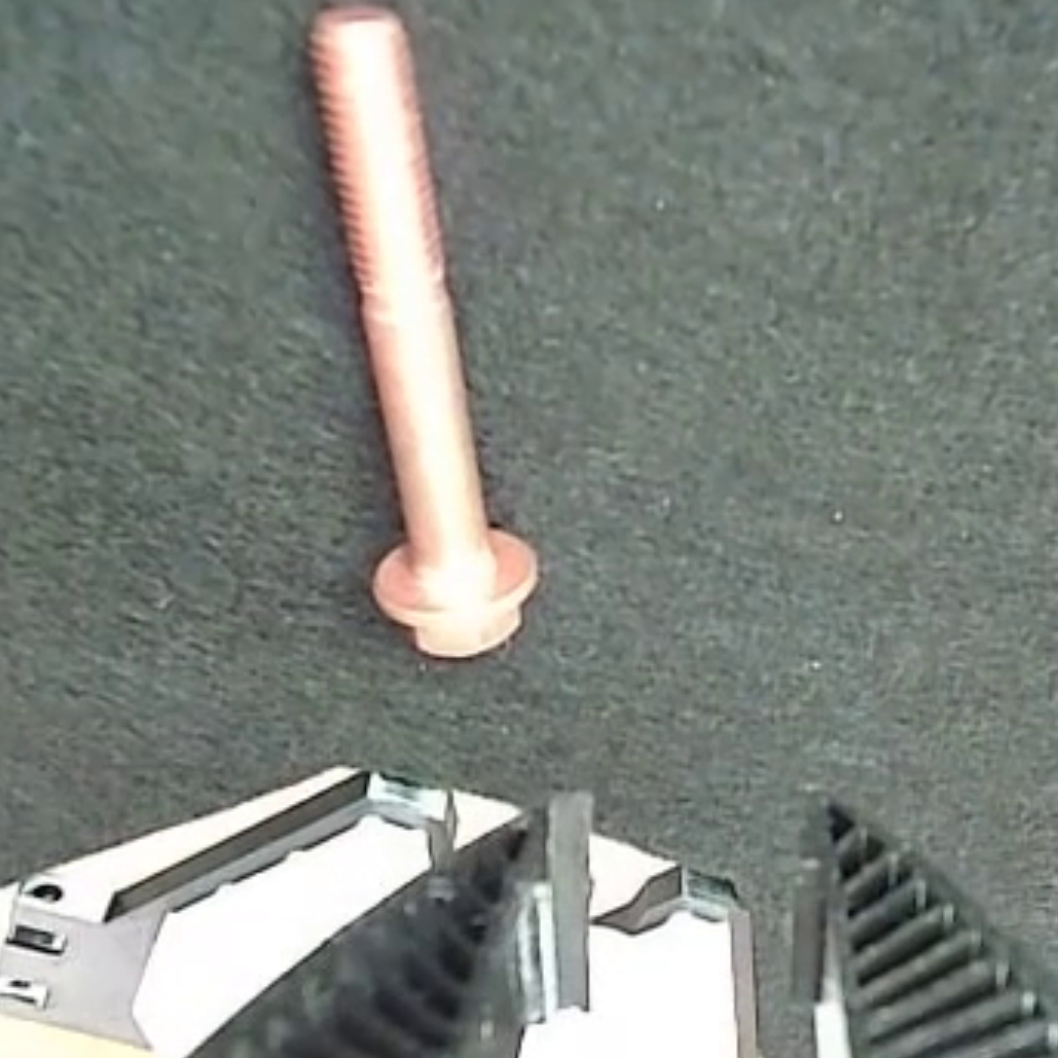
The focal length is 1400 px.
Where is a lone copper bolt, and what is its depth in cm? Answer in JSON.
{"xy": [424, 337], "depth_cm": 15.5}
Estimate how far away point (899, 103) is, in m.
0.14
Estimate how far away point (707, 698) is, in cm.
19.7
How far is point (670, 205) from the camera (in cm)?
15.0
